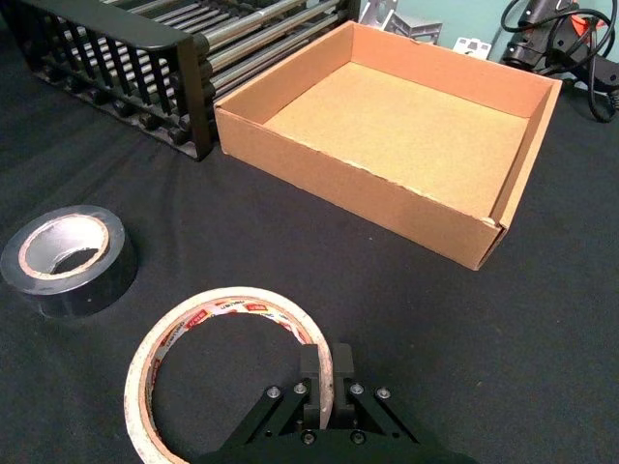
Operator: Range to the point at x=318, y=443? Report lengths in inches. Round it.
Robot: 5 inches.
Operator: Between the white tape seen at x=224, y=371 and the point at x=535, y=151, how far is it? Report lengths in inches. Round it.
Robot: 9 inches.
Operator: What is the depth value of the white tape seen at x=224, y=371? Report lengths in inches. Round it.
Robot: 7 inches.
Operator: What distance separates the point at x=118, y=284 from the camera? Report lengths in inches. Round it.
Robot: 8 inches.
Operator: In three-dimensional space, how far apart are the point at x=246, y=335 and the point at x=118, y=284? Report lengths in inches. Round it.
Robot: 3 inches.
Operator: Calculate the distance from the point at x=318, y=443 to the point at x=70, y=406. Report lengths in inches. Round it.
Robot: 5 inches.
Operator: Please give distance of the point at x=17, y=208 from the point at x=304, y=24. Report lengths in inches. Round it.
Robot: 11 inches.
